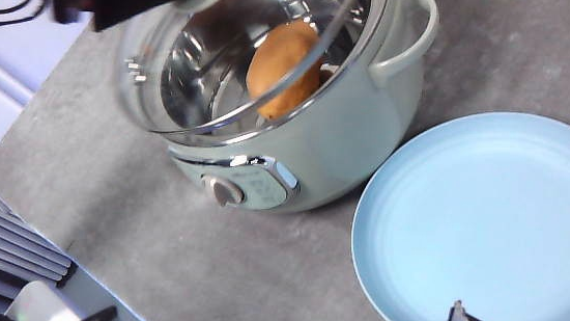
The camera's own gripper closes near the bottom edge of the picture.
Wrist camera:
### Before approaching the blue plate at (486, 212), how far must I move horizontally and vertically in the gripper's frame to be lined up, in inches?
Right by 6.4 inches; down by 2.0 inches.

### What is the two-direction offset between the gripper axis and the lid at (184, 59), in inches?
Left by 3.9 inches; up by 2.4 inches.

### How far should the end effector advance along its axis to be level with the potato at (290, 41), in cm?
33.4 centimeters.

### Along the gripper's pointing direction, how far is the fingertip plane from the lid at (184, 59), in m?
0.376 meters.

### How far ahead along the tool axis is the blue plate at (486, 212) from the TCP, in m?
0.240 meters.

